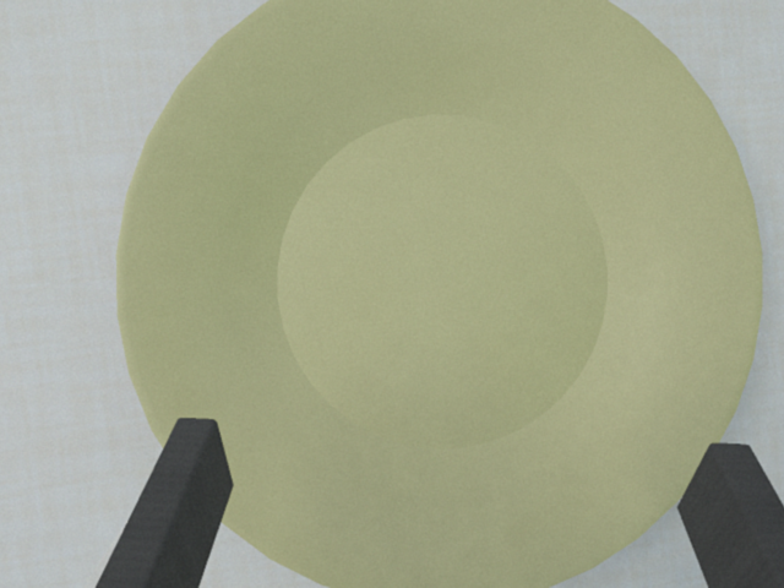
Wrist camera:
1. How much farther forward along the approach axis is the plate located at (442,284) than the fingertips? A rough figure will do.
8 centimeters
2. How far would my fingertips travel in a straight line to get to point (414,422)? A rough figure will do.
8 centimeters
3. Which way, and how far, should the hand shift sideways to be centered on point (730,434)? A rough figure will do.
right by 11 centimeters
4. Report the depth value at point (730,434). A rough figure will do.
21 centimeters
